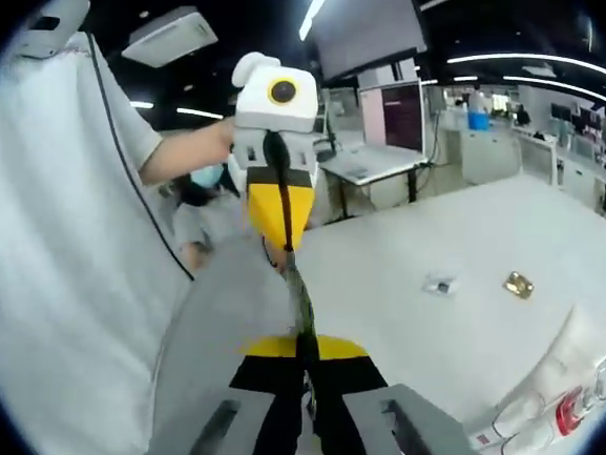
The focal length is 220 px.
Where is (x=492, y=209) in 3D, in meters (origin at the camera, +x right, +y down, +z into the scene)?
(0.577, -0.062, 0.498)

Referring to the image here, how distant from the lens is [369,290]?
0.38 meters

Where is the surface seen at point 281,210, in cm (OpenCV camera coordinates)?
(-1.3, -1.1, 14.2)

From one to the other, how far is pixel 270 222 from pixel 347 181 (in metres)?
0.49

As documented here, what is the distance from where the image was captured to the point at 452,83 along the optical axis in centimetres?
338.8

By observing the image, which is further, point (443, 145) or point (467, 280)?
point (443, 145)

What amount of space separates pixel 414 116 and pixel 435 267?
0.45 m

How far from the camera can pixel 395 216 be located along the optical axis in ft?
1.95

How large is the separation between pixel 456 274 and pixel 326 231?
1.168 feet

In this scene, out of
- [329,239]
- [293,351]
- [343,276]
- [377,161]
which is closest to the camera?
[293,351]

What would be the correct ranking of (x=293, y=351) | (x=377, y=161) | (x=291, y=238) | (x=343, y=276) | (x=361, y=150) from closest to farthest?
(x=293, y=351)
(x=291, y=238)
(x=343, y=276)
(x=377, y=161)
(x=361, y=150)

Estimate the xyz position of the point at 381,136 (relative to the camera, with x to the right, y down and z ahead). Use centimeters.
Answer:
(28.2, -33.4, 72.4)

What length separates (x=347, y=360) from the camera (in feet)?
0.25

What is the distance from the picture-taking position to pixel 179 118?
3847 mm

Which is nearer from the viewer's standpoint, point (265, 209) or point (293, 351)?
point (293, 351)

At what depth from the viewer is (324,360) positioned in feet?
0.26

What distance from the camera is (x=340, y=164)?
70.3 cm

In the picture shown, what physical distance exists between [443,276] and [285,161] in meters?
0.35

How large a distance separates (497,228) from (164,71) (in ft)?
14.17

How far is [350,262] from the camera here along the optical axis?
0.46 metres

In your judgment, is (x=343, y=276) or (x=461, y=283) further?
(x=343, y=276)

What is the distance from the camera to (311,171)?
175 mm

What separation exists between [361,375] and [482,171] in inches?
118.72
